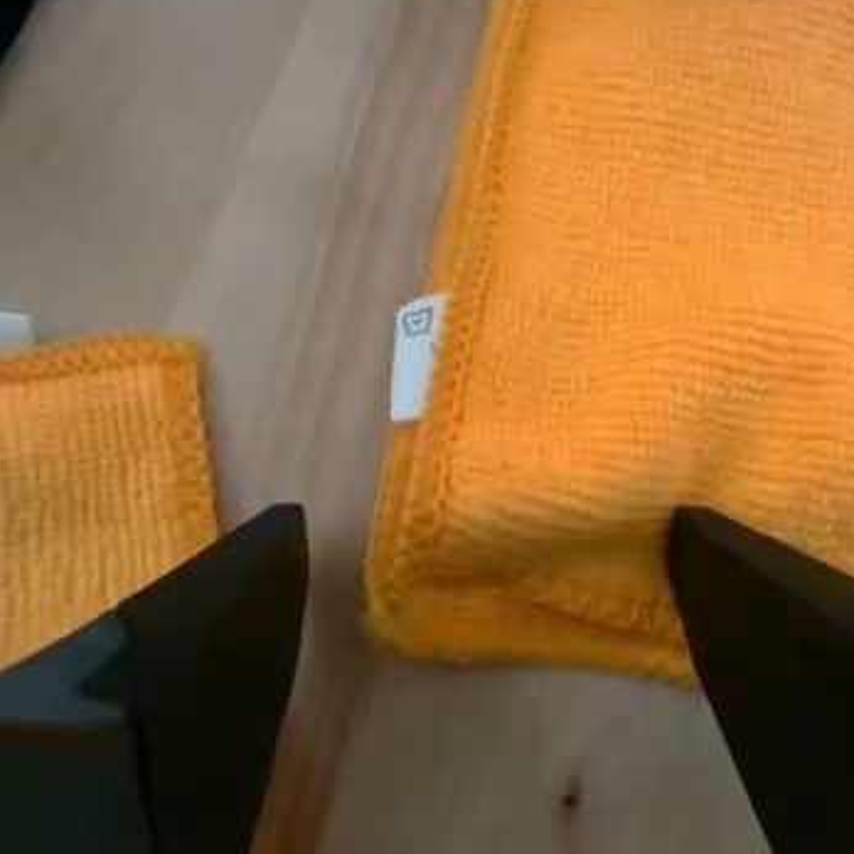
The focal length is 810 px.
Input: Going by the picture from the wrist, should the gripper shift up or shift down to point at the orange towel @ [830, 252]? Tell me briefly.
Output: Up, toward the orange towel @ [830, 252].
Input: Along the gripper's axis, how far is the orange towel @ [830, 252] ahead of the jaws (metres)? Tell me briefly.
Output: Estimated 0.028 m.
Input: Determine the left-right offset of the orange towel @ [830, 252] from the fingertips. Use metres. Tell me briefly.
Output: Roughly 0.051 m right.
